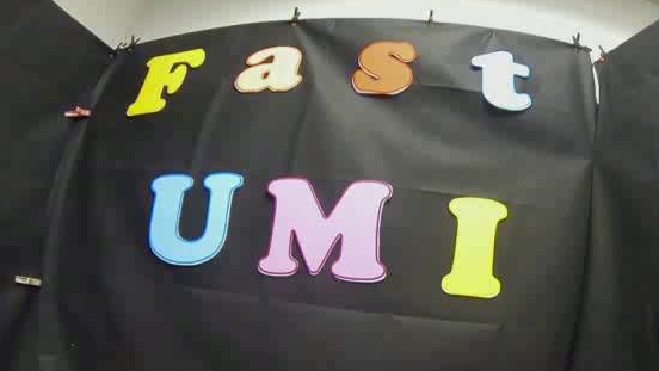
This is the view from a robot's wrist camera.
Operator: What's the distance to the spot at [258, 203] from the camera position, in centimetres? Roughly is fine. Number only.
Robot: 113
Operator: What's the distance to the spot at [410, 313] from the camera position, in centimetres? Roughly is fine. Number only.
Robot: 95
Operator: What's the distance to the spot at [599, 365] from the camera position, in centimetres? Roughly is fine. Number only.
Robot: 70
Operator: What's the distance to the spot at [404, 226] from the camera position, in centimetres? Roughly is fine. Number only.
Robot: 103
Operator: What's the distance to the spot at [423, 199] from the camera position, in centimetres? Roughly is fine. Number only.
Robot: 104
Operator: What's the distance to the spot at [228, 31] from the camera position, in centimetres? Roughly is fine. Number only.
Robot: 140
